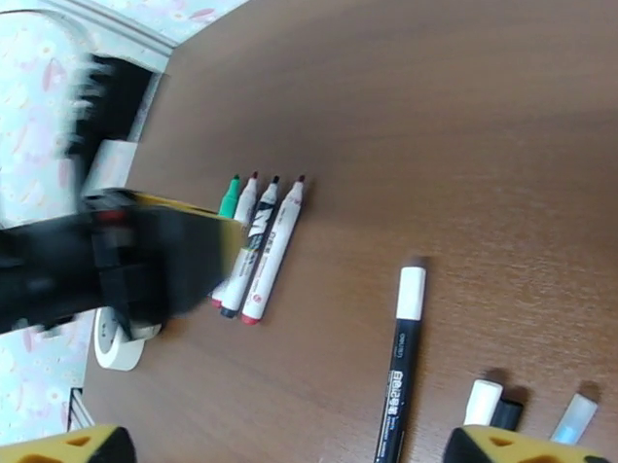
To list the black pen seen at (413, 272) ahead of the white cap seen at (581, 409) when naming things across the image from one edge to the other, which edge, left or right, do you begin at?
left
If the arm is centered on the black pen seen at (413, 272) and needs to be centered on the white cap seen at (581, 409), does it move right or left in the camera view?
right
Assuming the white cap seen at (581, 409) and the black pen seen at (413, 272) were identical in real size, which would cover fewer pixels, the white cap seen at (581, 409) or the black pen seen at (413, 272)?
the black pen
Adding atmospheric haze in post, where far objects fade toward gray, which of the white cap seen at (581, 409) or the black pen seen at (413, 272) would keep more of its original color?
the white cap
